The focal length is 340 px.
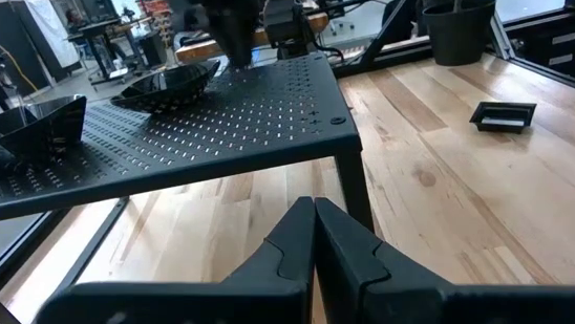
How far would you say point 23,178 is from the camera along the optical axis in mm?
251

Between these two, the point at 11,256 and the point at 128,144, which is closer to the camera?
the point at 128,144

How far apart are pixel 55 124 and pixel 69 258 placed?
0.661ft

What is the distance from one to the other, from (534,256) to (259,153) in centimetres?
22.2

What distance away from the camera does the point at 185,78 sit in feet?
1.096

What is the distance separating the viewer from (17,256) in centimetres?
40.5

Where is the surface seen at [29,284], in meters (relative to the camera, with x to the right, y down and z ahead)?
(-0.281, 0.134, 0.368)

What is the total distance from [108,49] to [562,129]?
13.059 ft

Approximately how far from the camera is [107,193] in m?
0.213

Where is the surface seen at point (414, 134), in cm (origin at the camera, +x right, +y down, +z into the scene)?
(17.0, -3.7, 45.2)

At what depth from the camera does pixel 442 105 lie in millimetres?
510

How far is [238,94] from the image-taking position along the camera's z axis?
1.020ft

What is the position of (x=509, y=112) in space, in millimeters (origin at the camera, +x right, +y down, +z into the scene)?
(275, -61, 416)

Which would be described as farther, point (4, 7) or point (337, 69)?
point (4, 7)

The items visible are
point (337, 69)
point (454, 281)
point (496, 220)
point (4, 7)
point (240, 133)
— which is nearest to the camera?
point (240, 133)

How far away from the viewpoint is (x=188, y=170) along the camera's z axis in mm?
203

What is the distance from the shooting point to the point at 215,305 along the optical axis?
0.035 m

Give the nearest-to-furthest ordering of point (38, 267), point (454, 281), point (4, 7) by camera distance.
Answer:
point (454, 281) → point (38, 267) → point (4, 7)

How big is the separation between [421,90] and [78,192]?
1.747 ft

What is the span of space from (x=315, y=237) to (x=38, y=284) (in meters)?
0.410

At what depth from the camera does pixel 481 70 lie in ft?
1.950

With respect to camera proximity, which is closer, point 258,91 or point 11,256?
point 258,91

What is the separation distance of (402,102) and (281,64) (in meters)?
0.263
